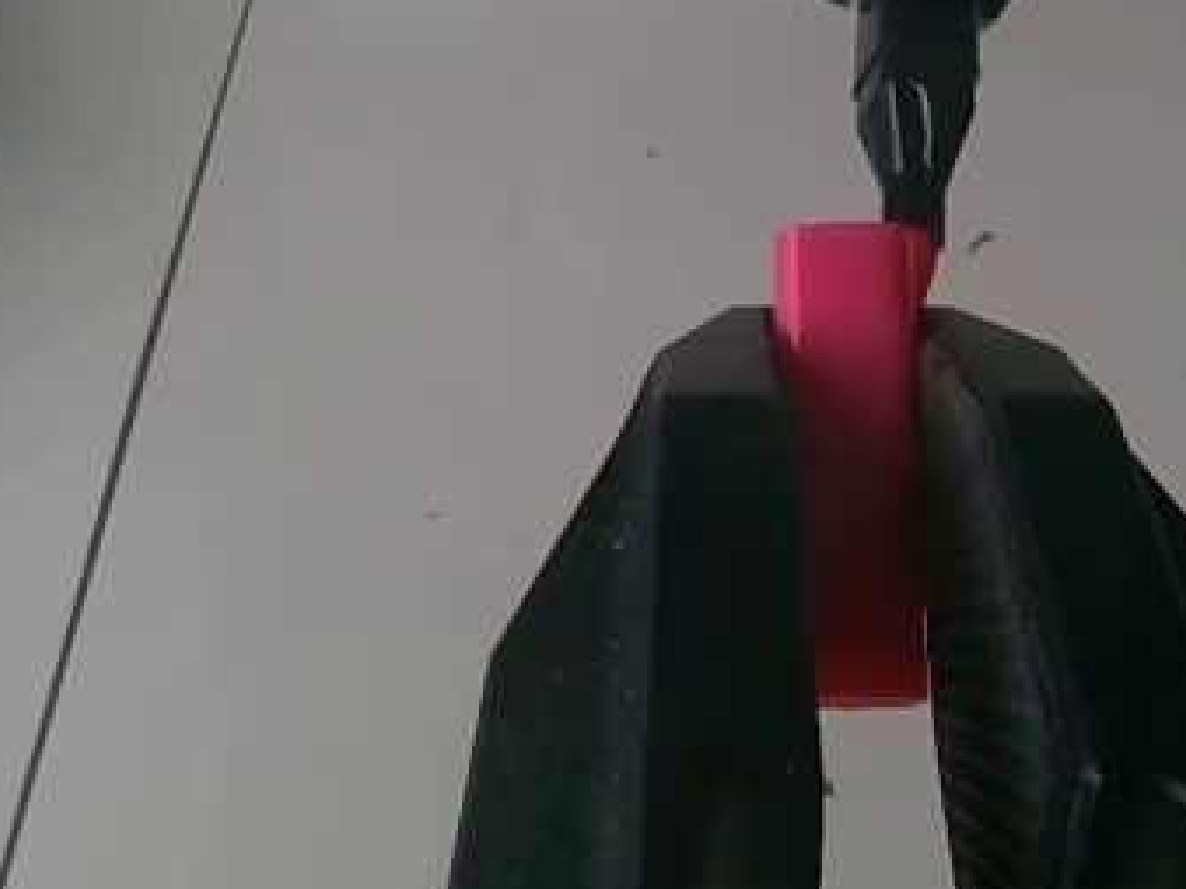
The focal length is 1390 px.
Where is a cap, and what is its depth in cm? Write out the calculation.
Pixel: (851, 453)
Opposite edges: (846, 705), (854, 222)
Span in pixels = sqrt((854 - 846)^2 + (705 - 222)^2) = 483 px
True span: about 3.2 cm
Distance from the camera = focal length * true span / span in pixels = 1390 * 3.2 / 483 = 9.2 cm
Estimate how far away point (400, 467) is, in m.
0.226
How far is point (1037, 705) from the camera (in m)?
0.063
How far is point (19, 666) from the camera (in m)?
0.213
